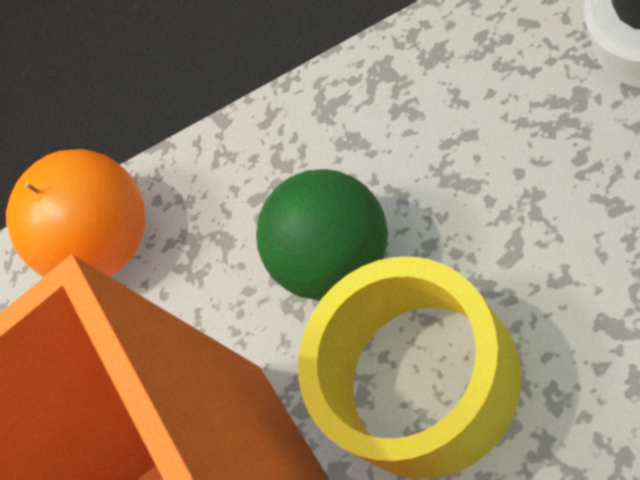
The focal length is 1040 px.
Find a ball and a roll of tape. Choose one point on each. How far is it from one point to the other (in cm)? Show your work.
Ball: at (319, 231), depth ≈ 49.4 cm
Roll of tape: at (359, 323), depth ≈ 51.6 cm
Offset across the image ≈ 4.9 cm
Depth offset = 51.6 - 49.4 = 2.2 cm
Straight-line distance = √(offset across the image² + depth offset²) = √(4.9² + 2.2²) = 5.4 cm
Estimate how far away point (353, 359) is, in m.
0.526
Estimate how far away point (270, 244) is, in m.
0.506
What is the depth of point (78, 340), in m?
0.435
